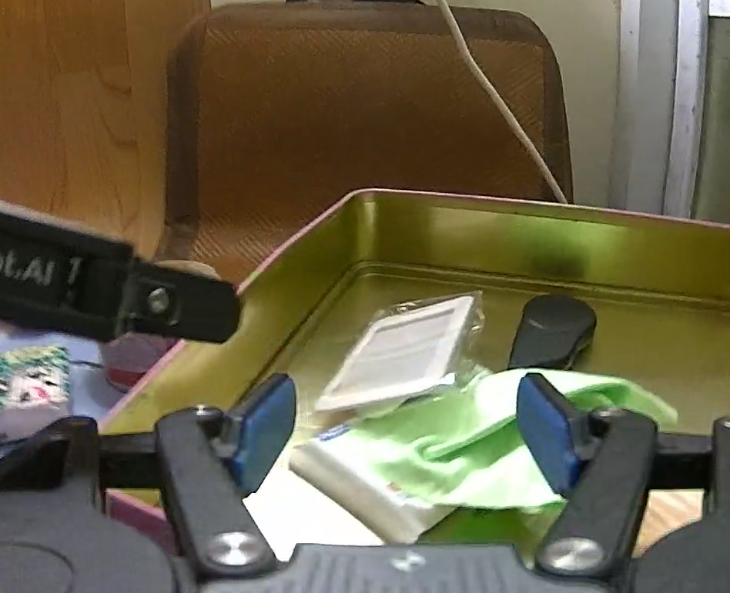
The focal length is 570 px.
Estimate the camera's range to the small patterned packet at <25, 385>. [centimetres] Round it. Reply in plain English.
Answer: Relative to the camera, the small patterned packet at <25, 385> sits at a depth of 28 cm.
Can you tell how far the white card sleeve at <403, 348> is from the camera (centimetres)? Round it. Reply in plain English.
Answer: The white card sleeve at <403, 348> appears at a camera distance of 30 cm.
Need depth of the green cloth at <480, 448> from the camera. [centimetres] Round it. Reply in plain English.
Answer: Seen from the camera, the green cloth at <480, 448> lies at a depth of 23 cm.
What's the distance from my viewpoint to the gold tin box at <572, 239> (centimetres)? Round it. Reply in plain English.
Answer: In this image, the depth of the gold tin box at <572, 239> is roughly 38 cm.
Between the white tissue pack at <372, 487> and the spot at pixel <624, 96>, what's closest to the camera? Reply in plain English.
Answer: Of the two, the white tissue pack at <372, 487> and the spot at pixel <624, 96>, the one nearest the camera is the white tissue pack at <372, 487>.
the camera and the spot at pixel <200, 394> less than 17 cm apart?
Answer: No.
